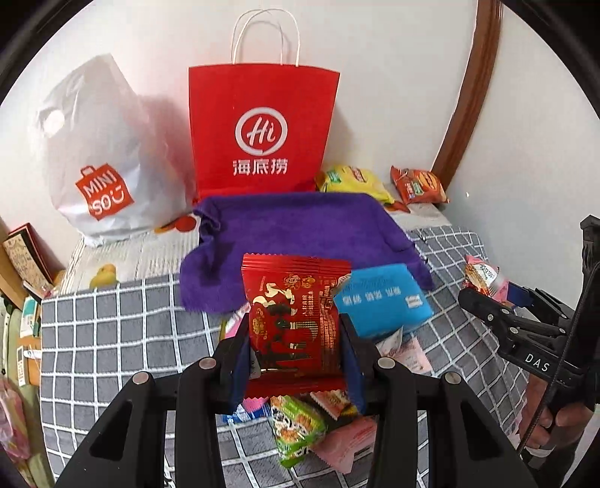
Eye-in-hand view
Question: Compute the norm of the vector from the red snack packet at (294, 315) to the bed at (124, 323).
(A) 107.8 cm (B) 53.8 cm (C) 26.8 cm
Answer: (C)

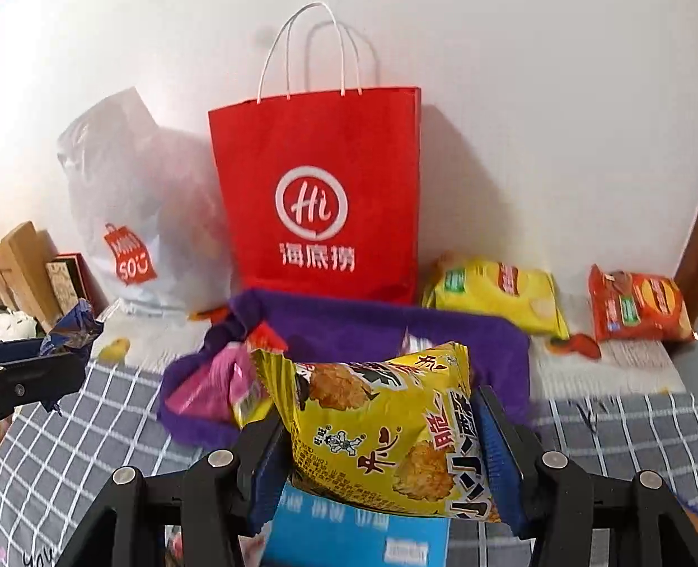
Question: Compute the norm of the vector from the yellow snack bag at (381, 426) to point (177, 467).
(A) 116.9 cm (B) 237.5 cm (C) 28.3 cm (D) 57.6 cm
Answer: (C)

